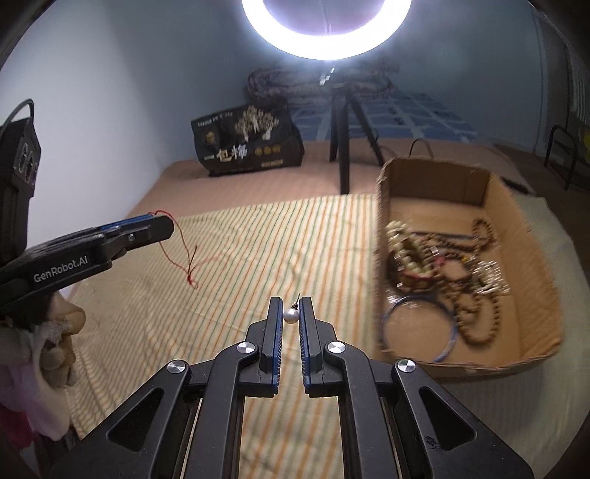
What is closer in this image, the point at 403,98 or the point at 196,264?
the point at 196,264

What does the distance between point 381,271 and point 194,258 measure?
253mm

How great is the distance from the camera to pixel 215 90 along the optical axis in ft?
2.52

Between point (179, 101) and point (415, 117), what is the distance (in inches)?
33.50

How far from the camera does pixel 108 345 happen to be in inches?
8.71

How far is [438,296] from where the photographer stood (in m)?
0.18

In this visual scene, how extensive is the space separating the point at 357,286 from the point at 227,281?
0.492 feet

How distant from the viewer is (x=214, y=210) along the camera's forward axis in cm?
39.3

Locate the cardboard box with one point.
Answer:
(509, 221)

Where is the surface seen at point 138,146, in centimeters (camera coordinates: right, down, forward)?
(-43.9, -28.7, 50.5)

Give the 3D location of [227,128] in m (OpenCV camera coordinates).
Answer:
(-0.134, -0.249, 0.424)

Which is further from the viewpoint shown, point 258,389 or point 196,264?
point 196,264

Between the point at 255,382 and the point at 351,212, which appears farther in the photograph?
the point at 351,212

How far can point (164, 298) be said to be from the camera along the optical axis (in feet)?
0.87

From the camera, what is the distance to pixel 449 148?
0.40 metres

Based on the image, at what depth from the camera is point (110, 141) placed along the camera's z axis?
0.41 meters

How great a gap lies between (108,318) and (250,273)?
0.25 m

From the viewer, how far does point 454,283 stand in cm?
17.9
